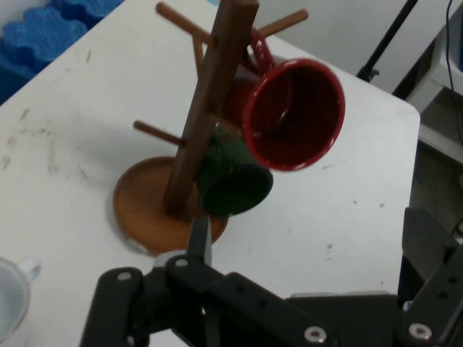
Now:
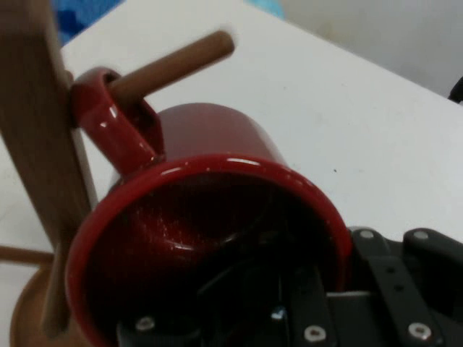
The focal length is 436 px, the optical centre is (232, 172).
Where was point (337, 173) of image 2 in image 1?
hidden
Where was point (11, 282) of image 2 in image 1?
[105, 188]
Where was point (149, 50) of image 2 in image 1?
[156, 43]
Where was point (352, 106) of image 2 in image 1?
hidden
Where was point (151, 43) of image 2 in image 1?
[157, 39]
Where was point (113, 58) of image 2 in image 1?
[133, 48]
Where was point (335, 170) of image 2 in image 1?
hidden
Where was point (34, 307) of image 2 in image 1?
[126, 201]
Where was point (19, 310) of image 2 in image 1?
[118, 202]
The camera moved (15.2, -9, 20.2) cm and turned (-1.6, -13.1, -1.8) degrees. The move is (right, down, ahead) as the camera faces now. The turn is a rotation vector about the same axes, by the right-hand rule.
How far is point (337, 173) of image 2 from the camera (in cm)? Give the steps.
Match in image 1: hidden, so can't triangulate
Depth ≈ 47.1 cm
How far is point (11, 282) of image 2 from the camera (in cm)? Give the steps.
Match in image 1: (105, 188)
Lens distortion: small
Without the rotation = (105, 188) rotated by (1.6, 13.1, 1.8) degrees = (208, 173)
Shift in x = 208 - 11 = 197 px
Pixels from centre = 208 - 232 = -24 px
Depth = (focal length · move right - pixels from centre · move ahead) / shift = (436 · 15.2 - (-24) · 20.2) / 197 = (6627.2 - (-484.8)) / 197 = 7112 / 197 = 36.1 cm
